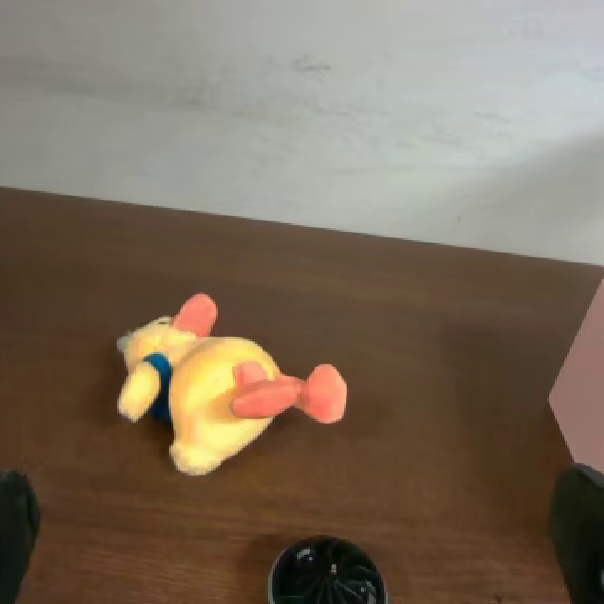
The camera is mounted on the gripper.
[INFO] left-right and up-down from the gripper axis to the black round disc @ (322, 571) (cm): right by 1.4, then down by 14.2
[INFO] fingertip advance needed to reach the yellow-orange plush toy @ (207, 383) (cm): 17.7
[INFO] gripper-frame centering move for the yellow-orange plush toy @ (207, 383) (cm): left by 4.6, then down by 9.8
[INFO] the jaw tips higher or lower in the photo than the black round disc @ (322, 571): higher
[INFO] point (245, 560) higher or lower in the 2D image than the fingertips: lower
